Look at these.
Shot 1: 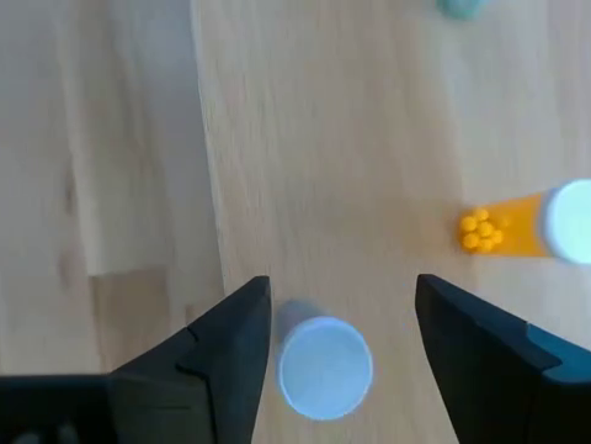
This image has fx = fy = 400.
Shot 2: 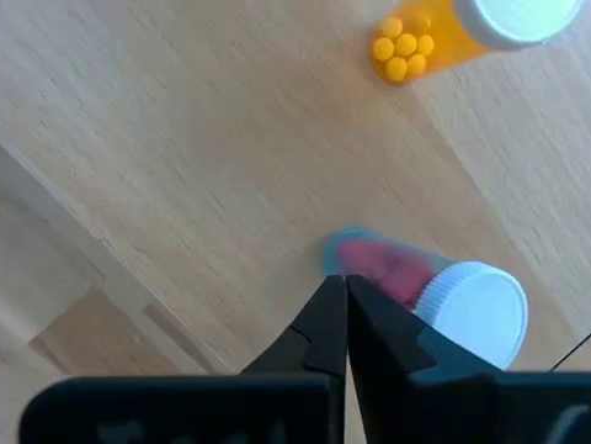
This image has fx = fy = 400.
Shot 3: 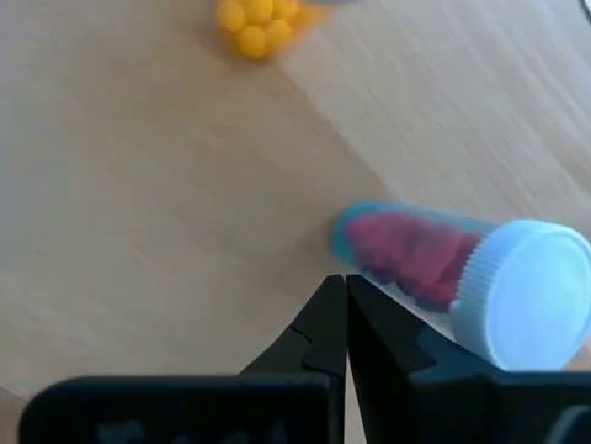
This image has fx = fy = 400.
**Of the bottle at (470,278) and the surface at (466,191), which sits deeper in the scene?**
the surface at (466,191)

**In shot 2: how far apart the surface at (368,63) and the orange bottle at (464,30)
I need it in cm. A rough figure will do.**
6 cm

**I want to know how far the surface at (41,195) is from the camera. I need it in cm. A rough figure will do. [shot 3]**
10 cm

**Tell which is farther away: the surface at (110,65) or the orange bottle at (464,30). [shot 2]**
the surface at (110,65)

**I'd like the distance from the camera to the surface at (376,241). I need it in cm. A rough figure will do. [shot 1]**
18 cm

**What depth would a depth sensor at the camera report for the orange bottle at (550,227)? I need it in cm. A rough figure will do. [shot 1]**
12 cm

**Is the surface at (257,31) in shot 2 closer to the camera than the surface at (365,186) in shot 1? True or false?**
true

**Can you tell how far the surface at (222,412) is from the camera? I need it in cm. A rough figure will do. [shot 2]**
4 cm

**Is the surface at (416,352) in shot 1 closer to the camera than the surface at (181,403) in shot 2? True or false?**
false

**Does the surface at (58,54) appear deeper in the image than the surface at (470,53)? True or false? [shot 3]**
false

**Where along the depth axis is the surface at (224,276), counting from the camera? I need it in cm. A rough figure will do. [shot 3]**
12 cm

